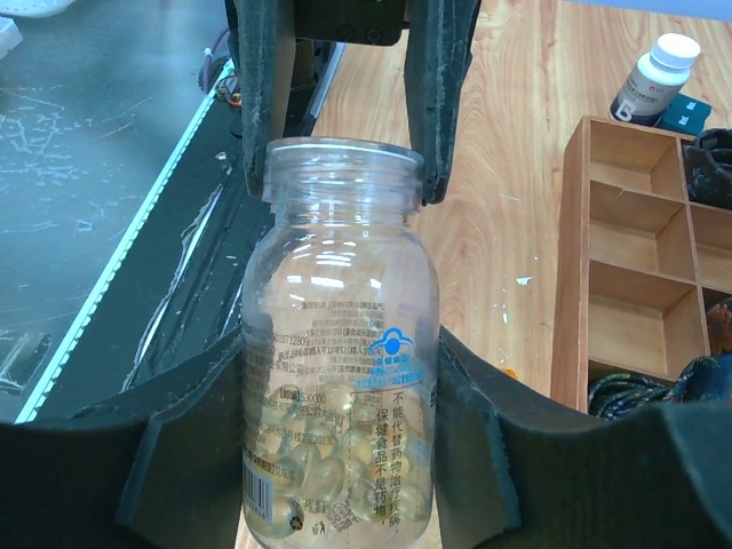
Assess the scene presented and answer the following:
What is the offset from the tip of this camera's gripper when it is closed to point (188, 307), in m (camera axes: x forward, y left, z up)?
(0.213, 0.136, -0.009)

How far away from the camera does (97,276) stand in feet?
1.220

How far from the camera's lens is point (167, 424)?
72 millimetres

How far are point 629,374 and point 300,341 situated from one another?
284mm

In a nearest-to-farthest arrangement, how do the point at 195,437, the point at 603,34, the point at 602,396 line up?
the point at 195,437
the point at 602,396
the point at 603,34

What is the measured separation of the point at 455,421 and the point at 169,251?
35.2cm

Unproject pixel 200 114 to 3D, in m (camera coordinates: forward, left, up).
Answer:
(0.475, 0.174, 0.168)

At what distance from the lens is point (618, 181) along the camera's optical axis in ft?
1.460

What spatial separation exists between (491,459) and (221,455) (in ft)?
0.206

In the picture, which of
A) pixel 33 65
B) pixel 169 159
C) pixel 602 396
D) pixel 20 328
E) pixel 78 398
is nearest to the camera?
pixel 602 396

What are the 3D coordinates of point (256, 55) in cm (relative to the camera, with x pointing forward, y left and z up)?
(10.4, 2.5, 5.1)

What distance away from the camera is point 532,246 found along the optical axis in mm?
404

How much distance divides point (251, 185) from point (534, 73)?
53.5 centimetres

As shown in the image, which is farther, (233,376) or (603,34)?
(603,34)

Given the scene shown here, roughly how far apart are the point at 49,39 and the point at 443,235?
531 millimetres

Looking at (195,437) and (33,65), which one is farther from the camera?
(33,65)

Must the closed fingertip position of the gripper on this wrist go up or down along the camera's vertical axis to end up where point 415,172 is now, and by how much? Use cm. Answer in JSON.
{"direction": "up", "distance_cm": 4.3}

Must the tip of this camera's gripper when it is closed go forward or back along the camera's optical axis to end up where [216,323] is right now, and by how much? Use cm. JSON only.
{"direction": "forward", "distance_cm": 20.8}

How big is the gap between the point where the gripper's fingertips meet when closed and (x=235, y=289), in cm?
24.5

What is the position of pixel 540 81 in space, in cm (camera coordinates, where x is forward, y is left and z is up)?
(52.8, -21.3, 22.7)

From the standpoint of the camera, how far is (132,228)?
397 millimetres

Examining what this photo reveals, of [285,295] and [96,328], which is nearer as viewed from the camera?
[285,295]

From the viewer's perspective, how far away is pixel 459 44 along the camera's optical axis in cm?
10.5

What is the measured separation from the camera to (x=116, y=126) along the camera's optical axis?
0.462 metres

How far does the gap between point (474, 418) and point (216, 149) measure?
17.10 inches

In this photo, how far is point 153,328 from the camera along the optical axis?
1.148 feet

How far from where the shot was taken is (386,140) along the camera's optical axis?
18.42 inches
